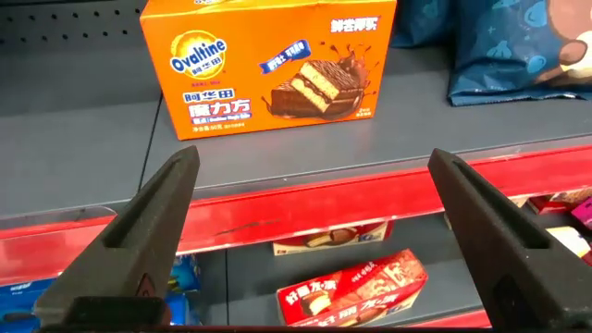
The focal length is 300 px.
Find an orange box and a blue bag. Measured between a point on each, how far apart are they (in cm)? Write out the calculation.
Orange box: pixel (268, 65), depth ≈ 22.8 cm
Blue bag: pixel (518, 46), depth ≈ 26.3 cm
Gap across the image ≈ 21.8 cm
Depth gap = 26.3 − 22.8 = 3.5 cm
Total distance = √(gap across the image² + depth gap²) = √(21.8² + 3.5²) = 22.1 cm
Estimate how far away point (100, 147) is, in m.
0.257
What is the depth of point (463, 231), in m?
0.098
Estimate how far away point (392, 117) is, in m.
0.279
